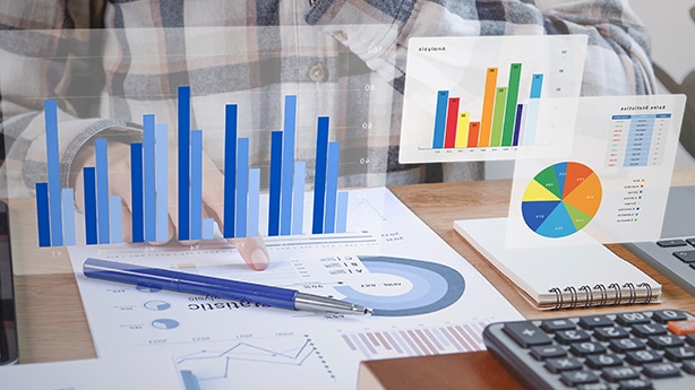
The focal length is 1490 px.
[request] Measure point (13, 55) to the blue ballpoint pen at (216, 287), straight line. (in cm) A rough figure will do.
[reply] Roughly 16 cm in a straight line.
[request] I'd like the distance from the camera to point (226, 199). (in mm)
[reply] About 783 mm.
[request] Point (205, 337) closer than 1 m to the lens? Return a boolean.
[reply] true
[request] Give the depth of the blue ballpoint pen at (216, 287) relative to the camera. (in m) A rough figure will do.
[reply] Looks like 0.76 m.
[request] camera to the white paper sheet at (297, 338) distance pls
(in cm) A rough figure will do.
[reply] 73 cm, roughly.
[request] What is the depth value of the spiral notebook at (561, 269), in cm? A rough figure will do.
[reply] About 80 cm from the camera.
